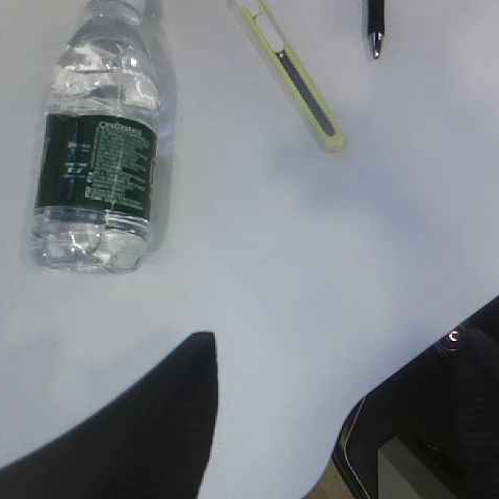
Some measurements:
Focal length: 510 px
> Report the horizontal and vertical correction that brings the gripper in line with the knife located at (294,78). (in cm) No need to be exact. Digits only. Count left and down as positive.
2, -5
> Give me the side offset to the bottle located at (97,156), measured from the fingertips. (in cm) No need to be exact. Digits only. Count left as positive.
13
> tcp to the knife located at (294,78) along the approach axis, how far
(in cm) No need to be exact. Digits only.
25
